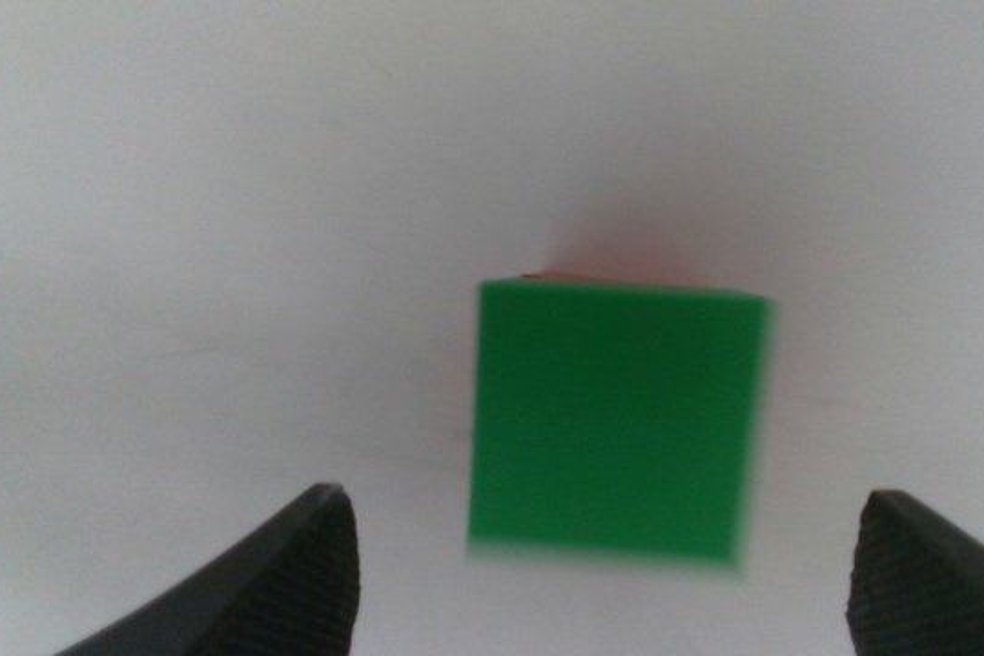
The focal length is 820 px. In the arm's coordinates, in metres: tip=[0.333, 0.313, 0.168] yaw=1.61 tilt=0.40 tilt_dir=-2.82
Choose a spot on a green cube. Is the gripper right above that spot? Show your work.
Green cube: pixel (618, 420)
Spot straight below the gripper: (619, 495)
Offset right in the picture ≈ 0.000 m
Offset up in the picture ≈ 0.015 m
Picture right, in the arm's axes = (cos(yaw), sin(yaw)) = (cos(1.61), sin(1.61)) = (-0.039, 0.999)
Picture up, in the arm's axes = (-sin(yaw), cos(yaw)) = (-0.999, -0.039)
Move = offset right × picture right + offset up × picture up = 0.000 × (-0.039, 0.999) + 0.015 × (-0.999, -0.039) = (-0.015, -0.001) m
New position = tip + move = (0.333, 0.313) + (-0.015, -0.001) = (0.318, 0.312) m
Length of the move = √((-0.015)² + (-0.001)²) = 0.015 m
Lined up (within 0.02 m)? 0.015 < 0.02, so yes
